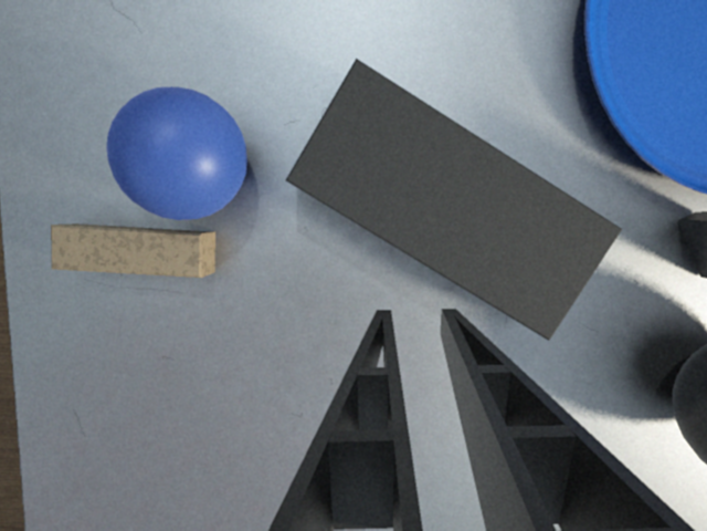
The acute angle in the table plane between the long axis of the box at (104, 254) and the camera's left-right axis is 3°.
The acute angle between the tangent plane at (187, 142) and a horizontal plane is 25°.
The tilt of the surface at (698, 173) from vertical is 64°.
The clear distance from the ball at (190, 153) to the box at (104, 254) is 0.005 m.
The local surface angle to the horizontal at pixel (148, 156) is 9°.
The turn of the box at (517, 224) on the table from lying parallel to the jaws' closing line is 32°.
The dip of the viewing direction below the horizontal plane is 83°.
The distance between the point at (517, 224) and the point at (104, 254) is 0.147 m.
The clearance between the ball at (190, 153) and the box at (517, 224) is 0.015 m.
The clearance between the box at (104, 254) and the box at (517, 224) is 0.037 m.
